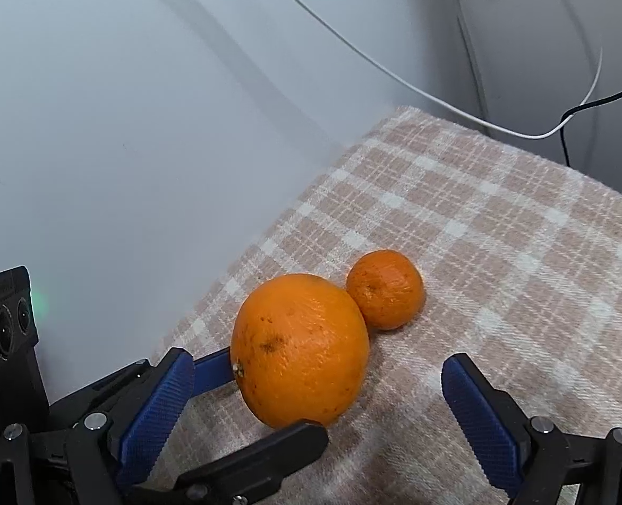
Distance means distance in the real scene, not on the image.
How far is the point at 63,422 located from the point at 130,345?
0.112 meters

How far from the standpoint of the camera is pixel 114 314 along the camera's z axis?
0.683 ft

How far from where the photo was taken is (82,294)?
0.187 m

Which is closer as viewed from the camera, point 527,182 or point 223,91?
point 527,182

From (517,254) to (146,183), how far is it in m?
0.223

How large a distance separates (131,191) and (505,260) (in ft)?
0.734

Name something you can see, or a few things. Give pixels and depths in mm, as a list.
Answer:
- small orange [384,289]: 148 mm

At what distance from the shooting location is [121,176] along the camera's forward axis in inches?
6.91

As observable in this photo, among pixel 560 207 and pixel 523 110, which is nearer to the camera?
pixel 560 207

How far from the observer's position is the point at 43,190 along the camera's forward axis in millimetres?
146

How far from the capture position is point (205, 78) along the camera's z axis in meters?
0.179

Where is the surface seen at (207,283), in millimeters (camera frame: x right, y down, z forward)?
(-81, 24, 248)

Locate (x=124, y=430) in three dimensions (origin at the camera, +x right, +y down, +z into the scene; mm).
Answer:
(-47, 44, 63)

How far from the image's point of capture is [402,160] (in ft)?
0.747

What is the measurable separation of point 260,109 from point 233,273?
12.1 centimetres

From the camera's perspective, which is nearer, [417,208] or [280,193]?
[417,208]

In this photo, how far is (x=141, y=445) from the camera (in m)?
0.067

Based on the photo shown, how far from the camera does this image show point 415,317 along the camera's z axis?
0.528 ft
